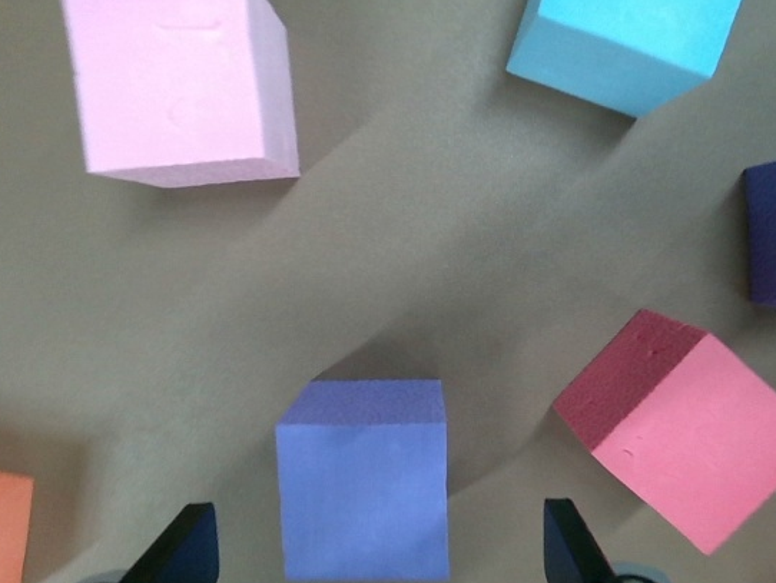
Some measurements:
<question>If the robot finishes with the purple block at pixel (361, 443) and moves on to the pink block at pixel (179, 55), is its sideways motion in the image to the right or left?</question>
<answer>left</answer>
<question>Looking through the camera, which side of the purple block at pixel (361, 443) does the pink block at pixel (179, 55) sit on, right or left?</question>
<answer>left</answer>
